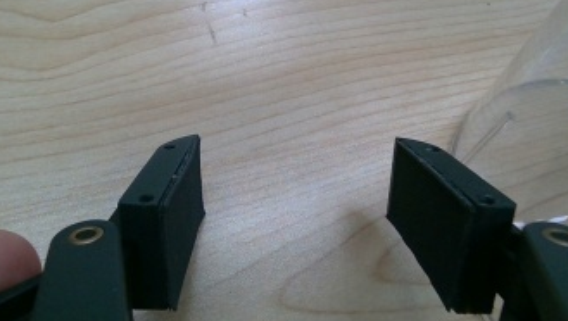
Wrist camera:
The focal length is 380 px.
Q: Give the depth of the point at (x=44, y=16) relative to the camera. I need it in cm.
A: 13.5 cm
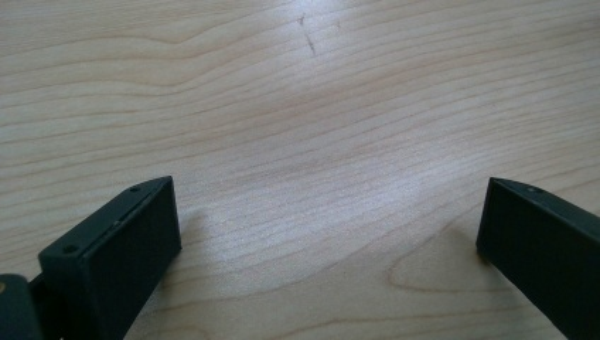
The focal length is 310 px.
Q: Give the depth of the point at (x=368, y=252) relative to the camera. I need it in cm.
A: 9.6 cm
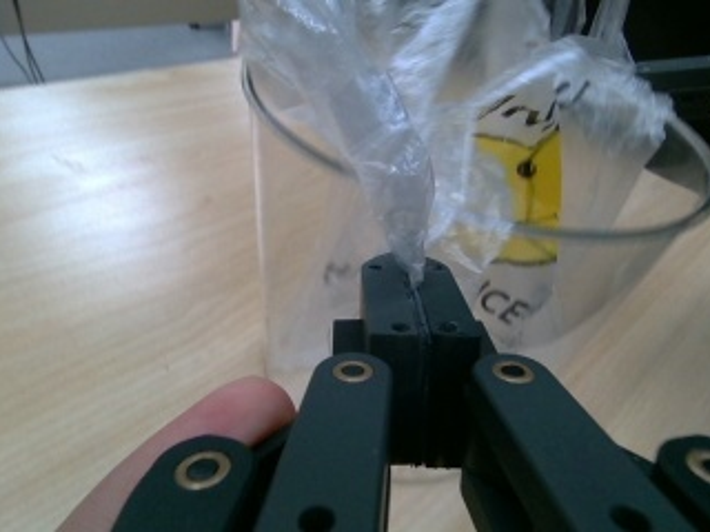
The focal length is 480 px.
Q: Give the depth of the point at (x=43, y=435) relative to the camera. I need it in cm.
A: 21.6 cm
